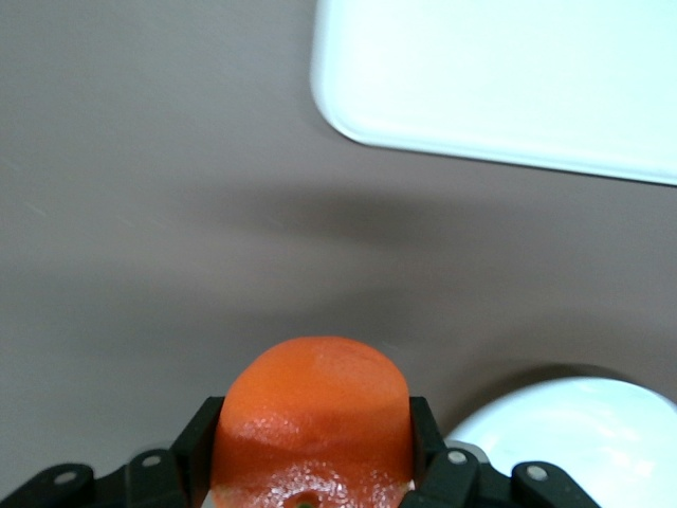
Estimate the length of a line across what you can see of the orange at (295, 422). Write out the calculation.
Real span ≈ 6.1 cm
Edges: (219, 422), (409, 422)
Span in pixels = 409 - 219 = 190 px
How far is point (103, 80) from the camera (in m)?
0.246
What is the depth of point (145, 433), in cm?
33.1
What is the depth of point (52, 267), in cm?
28.2
